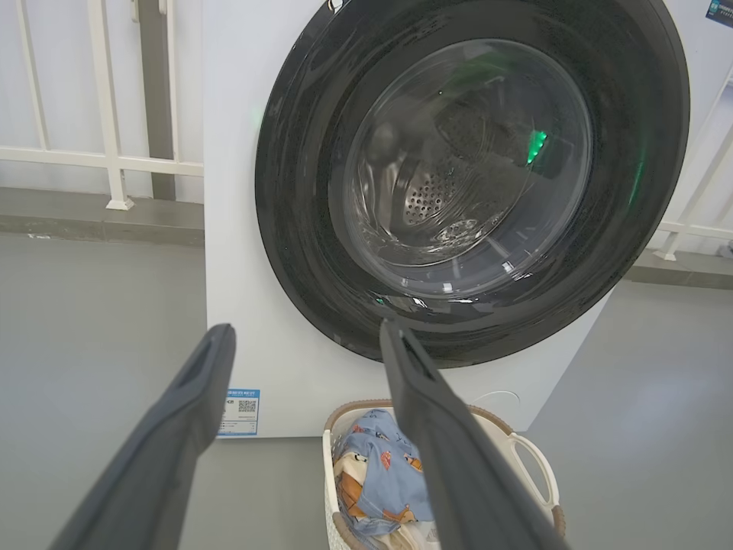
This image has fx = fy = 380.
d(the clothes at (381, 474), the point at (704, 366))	110 cm
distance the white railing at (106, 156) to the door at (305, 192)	94 cm
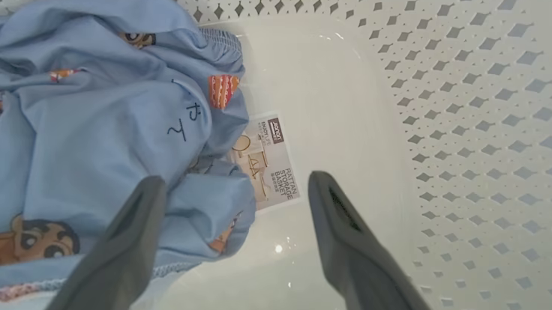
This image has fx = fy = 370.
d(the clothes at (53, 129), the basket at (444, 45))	18 cm
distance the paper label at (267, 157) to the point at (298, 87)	5 cm
